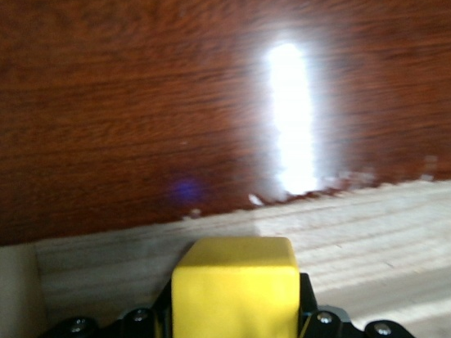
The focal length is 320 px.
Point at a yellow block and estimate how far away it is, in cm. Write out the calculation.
Position in the image: (237, 284)
Opposite edges: (173, 303), (299, 303)
Size in the image = 299 − 173 = 126 px
Real size ≈ 5.1 cm
Distance = focal length × real size ÷ size in the image = 320 × 5.1 ÷ 126 = 13.0 cm
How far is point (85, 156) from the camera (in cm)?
9.9
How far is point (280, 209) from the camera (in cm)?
20.2
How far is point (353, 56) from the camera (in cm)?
11.5
